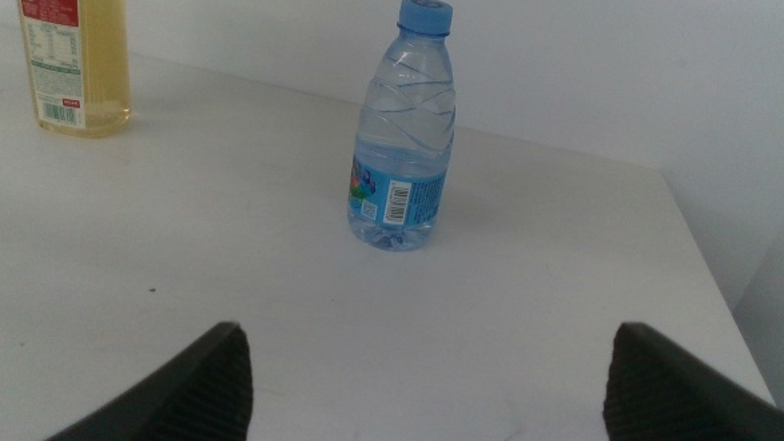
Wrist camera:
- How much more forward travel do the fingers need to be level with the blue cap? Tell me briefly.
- The blue cap: 26.7 centimetres.
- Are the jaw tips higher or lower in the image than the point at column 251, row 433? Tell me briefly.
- In the image, the jaw tips appear higher than the point at column 251, row 433.
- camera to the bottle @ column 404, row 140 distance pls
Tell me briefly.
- Somewhere near 38.2 centimetres.
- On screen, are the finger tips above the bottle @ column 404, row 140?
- No.
